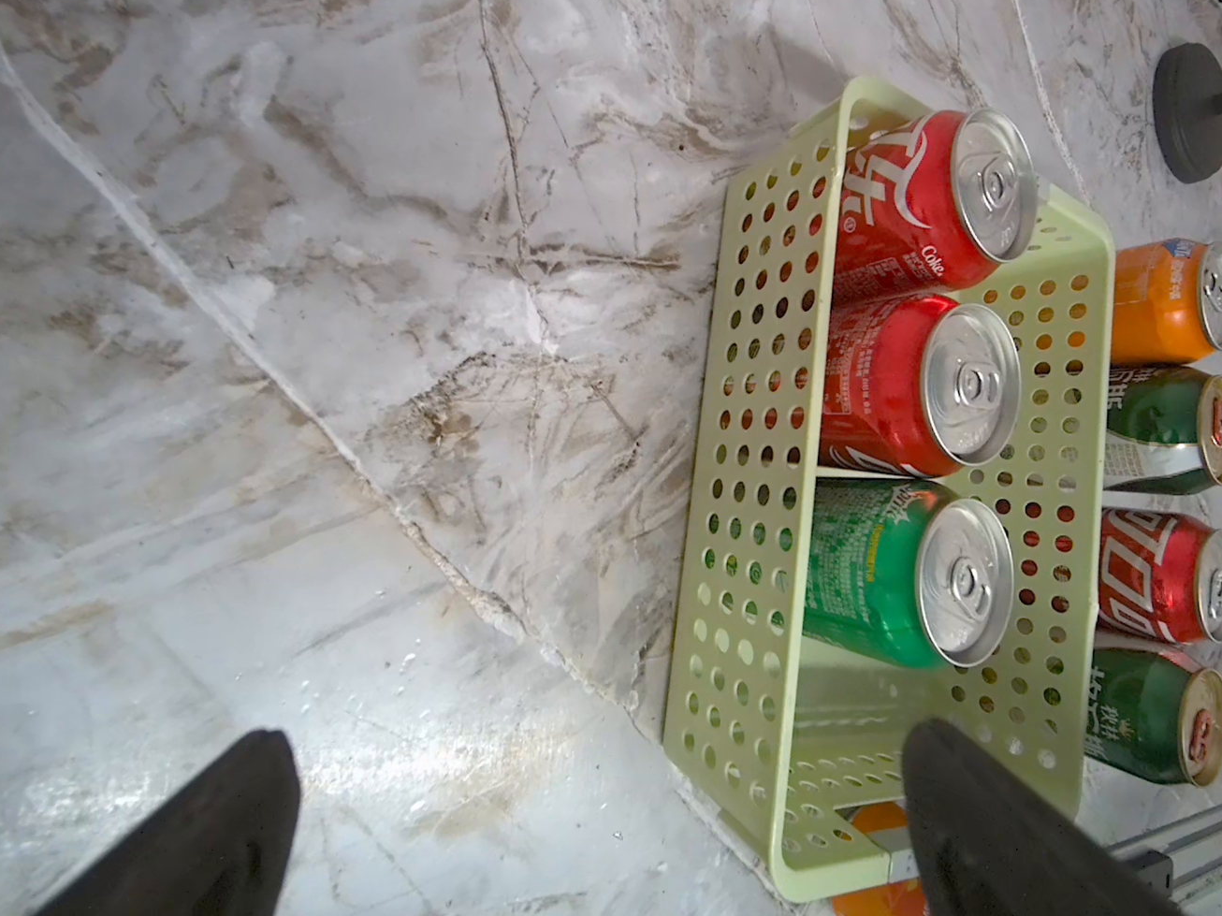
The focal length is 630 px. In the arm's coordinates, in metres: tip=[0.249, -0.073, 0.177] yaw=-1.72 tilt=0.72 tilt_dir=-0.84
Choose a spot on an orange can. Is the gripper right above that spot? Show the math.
Orange can: at (1179, 281)
Going straight down, the gripper lands at: (386, 569)
Error right in the picture ≈ 0.369 m
Error up in the picture ≈ 0.121 m
Picture right, in the arm's axes = (cos(yaw), sin(yaw)) = (cos(-1.72), sin(-1.72)) = (-0.149, -0.989)
Picture up, in the arm's axes = (-sin(yaw), cos(yaw)) = (0.989, -0.149)
Move = error right × picture right + error up × picture up = 0.369 × (-0.149, -0.989) + 0.121 × (0.989, -0.149) = (0.065, -0.383) m
New position = tip + move = (0.249, -0.073) + (0.065, -0.383) = (0.314, -0.456) m
Distance to move = √(0.065² + (-0.383)²) = 0.388 m
Lined up (within 0.02 m)? 0.388 ≥ 0.02, so no
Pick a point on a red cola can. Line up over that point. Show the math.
Red cola can: at (941, 183)
Going straight down, the gripper lands at: (386, 569)
Error right in the picture ≈ 0.169 m
Error up in the picture ≈ 0.132 m
Picture right, in the arm's axes = (cos(yaw), sin(yaw)) = (cos(-1.72), sin(-1.72)) = (-0.149, -0.989)
Picture up, in the arm's axes = (-sin(yaw), cos(yaw)) = (0.989, -0.149)
Move = error right × picture right + error up × picture up = 0.169 × (-0.149, -0.989) + 0.132 × (0.989, -0.149) = (0.105, -0.187) m
New position = tip + move = (0.249, -0.073) + (0.105, -0.187) = (0.354, -0.260) m
Distance to move = √(0.105² + (-0.187)²) = 0.214 m
Already lined up (within 0.02 m)? 0.214 ≥ 0.02, so no
